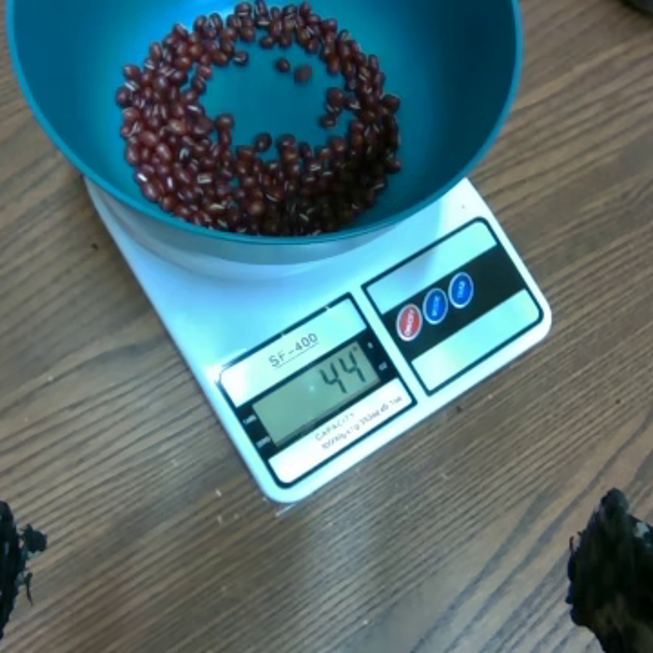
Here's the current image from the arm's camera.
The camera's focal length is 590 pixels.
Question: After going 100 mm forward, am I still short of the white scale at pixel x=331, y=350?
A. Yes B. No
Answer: A. Yes

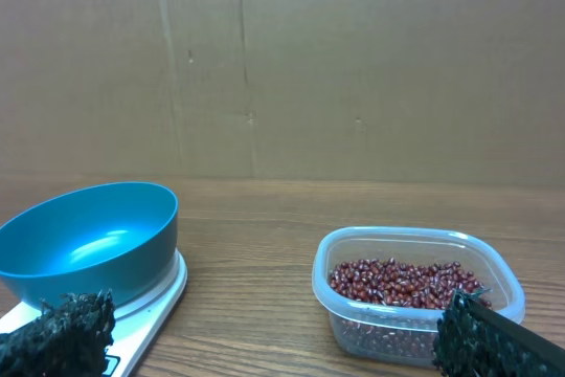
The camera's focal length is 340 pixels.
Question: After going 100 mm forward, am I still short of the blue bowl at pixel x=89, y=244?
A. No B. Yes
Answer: B. Yes

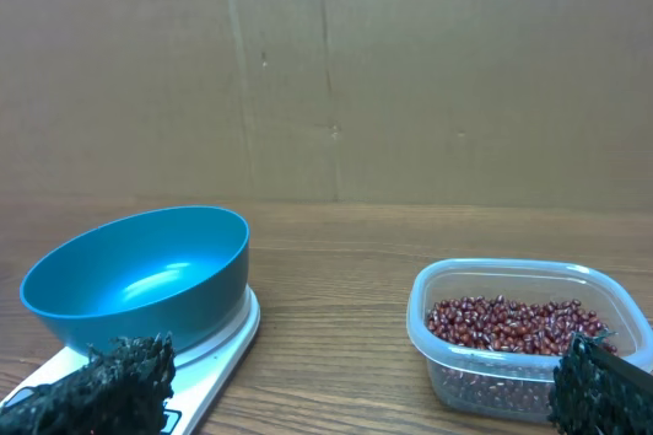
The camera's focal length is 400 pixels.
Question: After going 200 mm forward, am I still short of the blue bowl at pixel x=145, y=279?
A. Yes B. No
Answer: A. Yes

